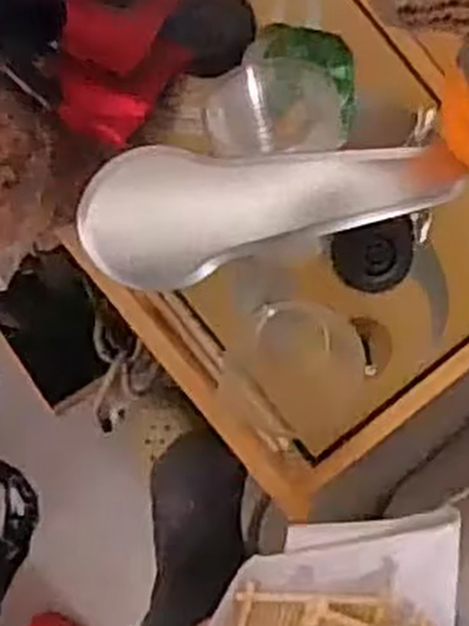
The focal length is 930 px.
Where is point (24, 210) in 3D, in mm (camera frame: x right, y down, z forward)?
(-108, -53, 480)

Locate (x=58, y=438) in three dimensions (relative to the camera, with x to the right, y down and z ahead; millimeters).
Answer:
(-227, 160, 1227)

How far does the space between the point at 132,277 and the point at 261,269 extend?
19.1 centimetres

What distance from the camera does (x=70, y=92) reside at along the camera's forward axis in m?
0.488

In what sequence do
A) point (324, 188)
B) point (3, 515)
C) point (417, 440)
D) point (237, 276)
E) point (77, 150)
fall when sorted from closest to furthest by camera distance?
point (324, 188) < point (77, 150) < point (237, 276) < point (417, 440) < point (3, 515)

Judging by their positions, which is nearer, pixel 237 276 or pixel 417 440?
pixel 237 276

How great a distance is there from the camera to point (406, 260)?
0.565 m

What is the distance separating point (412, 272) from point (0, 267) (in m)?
0.247

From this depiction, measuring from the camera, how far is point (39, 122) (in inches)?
19.15

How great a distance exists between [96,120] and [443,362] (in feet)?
0.847

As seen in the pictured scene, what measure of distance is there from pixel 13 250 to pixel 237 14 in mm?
202

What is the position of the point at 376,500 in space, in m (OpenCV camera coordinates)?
(0.106, 0.139, 0.705)

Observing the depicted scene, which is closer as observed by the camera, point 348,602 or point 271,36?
point 348,602

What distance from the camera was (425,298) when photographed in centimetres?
57.1

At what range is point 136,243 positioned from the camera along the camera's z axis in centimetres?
37.1

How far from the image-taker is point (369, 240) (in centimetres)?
55.5

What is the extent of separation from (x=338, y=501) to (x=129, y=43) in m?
0.376

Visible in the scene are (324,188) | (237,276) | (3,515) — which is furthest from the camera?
(3,515)

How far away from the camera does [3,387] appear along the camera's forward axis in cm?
119.4

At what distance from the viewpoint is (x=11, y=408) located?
1209 mm

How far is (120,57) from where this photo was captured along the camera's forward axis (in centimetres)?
49.8
